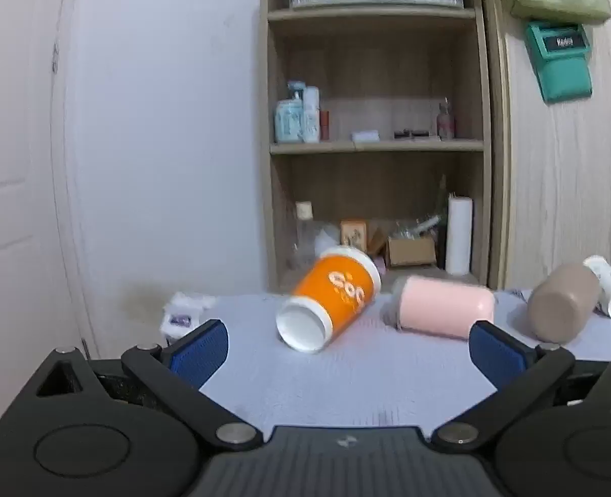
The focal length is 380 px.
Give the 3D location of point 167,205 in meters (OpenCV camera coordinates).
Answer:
(-0.469, -0.142, 1.222)

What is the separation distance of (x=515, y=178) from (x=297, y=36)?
2.053 feet

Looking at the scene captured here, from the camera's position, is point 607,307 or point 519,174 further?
point 519,174

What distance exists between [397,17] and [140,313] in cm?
129.2

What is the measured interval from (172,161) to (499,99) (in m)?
0.986

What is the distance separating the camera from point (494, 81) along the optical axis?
0.675 m

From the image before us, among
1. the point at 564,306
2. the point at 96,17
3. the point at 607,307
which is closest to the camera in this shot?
the point at 564,306

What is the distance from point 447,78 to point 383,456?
1086mm

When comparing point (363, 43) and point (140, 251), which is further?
point (140, 251)

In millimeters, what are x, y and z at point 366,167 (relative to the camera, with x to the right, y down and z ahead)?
(169, -225, 1033)

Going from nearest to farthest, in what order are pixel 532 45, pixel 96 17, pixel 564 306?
pixel 564 306 → pixel 532 45 → pixel 96 17

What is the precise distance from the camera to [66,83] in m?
1.122

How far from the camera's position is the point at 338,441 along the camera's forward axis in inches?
2.32

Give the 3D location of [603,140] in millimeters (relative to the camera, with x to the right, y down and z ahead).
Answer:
(648, -236, 616)

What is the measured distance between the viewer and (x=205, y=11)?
41.03 inches

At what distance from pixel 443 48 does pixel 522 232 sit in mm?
580

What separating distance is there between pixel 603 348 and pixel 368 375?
276 mm

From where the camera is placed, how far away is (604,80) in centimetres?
58.1

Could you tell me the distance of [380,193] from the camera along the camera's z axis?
104.6cm

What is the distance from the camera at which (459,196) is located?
93.2 centimetres

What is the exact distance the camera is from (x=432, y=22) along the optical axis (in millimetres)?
720

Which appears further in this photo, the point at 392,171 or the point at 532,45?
the point at 392,171

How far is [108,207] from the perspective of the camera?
1249mm
